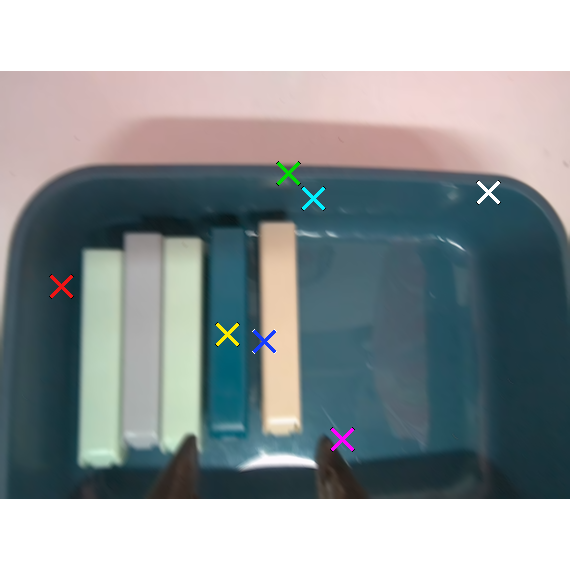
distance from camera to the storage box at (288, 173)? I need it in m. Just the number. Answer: 0.195
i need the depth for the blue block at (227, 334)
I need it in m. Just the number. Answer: 0.218
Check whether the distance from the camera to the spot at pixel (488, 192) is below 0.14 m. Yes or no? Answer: no
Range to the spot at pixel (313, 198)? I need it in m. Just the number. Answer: 0.218
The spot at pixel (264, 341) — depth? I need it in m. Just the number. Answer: 0.221
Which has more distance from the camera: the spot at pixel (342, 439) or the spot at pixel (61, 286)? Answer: spot at pixel (342, 439)
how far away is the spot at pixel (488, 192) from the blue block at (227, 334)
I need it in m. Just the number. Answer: 0.198
